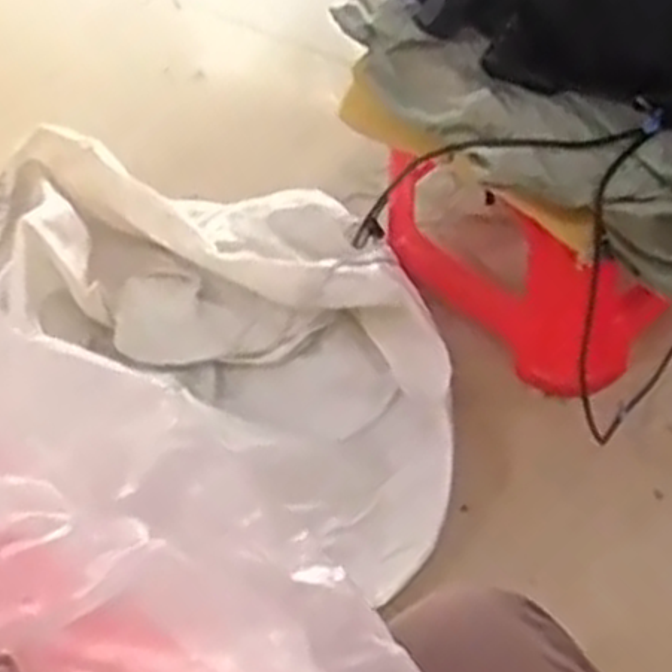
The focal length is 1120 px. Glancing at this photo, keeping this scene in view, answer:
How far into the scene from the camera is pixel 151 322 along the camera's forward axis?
45.54 inches

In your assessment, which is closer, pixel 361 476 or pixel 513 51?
pixel 513 51

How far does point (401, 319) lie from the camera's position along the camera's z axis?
1055 mm

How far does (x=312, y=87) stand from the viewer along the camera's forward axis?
1544 mm

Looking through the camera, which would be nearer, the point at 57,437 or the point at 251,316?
the point at 57,437

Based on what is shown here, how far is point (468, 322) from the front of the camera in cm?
112.3

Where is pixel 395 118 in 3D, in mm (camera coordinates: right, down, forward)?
(52, -188, 966)

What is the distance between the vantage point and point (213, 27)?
5.147 ft

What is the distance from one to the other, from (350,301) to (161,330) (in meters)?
0.21

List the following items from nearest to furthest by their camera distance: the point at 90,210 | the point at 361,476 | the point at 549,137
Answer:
the point at 549,137
the point at 361,476
the point at 90,210

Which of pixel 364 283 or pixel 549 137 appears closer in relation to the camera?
pixel 549 137

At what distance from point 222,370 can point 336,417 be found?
5.50 inches

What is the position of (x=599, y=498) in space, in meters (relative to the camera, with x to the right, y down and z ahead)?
(0.240, 0.148, 1.011)

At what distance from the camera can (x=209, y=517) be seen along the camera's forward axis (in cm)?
39.6

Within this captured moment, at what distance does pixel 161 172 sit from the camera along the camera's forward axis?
1422 mm

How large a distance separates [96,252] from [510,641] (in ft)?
2.87

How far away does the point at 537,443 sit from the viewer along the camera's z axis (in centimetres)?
105.6

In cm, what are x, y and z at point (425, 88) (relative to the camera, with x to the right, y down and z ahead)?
(7.5, -20.8, 93.8)

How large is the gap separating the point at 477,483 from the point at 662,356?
21.5 centimetres

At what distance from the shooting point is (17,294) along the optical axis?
109.1cm

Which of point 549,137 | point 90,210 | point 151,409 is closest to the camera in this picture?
point 151,409

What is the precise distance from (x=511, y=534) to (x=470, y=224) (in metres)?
0.39

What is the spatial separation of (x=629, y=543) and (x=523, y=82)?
414mm
